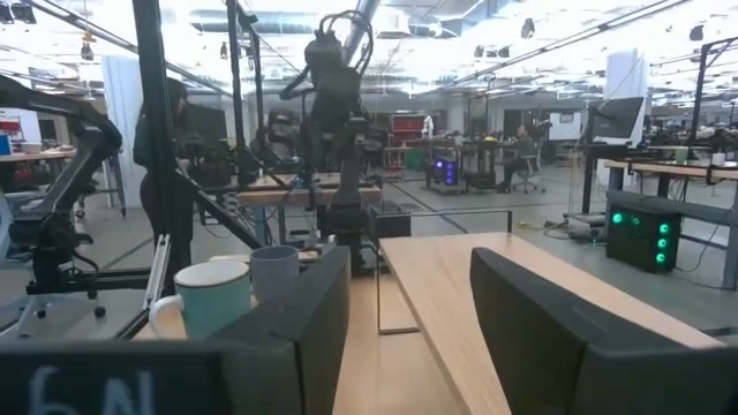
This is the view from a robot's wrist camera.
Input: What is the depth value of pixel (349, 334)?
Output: around 0.57 m
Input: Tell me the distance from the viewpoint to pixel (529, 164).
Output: around 5.62 m
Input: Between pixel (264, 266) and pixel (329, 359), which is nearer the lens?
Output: pixel (329, 359)
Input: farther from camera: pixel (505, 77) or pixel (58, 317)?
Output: pixel (505, 77)
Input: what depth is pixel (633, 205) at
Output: around 3.36 m
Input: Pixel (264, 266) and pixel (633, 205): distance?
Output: around 3.75 m
